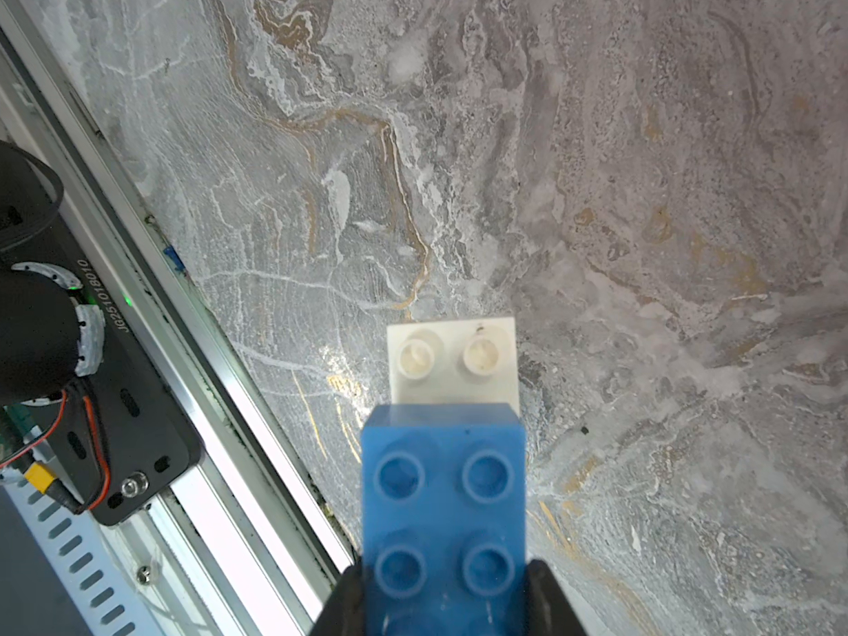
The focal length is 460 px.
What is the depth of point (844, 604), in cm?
21.3
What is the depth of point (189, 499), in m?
0.252
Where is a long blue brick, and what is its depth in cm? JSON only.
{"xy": [443, 470], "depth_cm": 8.5}
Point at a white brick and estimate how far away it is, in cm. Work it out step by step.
Pixel: (451, 361)
Opposite edges: (389, 373), (516, 366)
Size in the image = sqrt((516 - 389)^2 + (373 - 366)^2) = 127 px
Actual size ≈ 3.1 cm
Distance from the camera = focal length * actual size / size in the image = 460 * 3.1 / 127 = 11.2 cm
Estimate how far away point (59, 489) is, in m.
0.249
